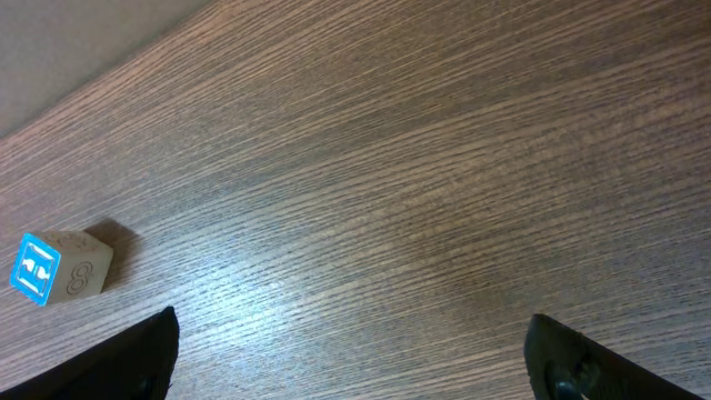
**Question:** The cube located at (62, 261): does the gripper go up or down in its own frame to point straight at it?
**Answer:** It's down.

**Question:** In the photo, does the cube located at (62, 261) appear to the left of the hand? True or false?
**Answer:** true

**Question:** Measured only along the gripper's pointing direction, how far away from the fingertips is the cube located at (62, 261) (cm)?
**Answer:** Around 7.6cm to go.

